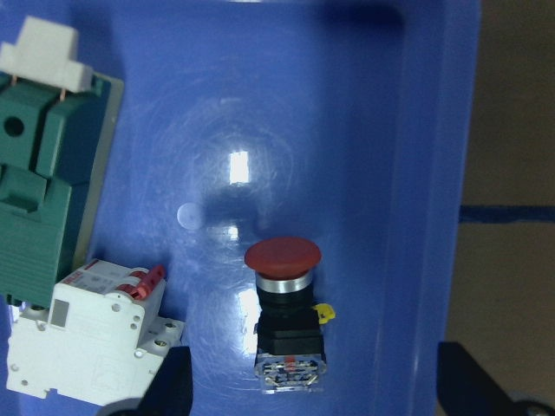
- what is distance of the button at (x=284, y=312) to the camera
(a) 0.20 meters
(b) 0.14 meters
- (a)
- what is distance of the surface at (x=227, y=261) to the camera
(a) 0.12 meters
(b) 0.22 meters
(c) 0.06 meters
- (b)
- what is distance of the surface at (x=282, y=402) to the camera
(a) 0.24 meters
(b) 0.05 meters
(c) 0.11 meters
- (a)
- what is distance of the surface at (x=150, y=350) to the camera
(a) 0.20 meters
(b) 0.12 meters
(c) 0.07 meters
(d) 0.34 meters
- (a)
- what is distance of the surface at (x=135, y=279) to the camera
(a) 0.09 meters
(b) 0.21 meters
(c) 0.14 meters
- (b)
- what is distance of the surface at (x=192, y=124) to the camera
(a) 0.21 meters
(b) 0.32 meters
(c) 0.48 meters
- (a)
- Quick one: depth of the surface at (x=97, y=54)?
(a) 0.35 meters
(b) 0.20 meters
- (b)
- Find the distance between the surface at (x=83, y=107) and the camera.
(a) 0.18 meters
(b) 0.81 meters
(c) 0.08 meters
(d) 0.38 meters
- (a)
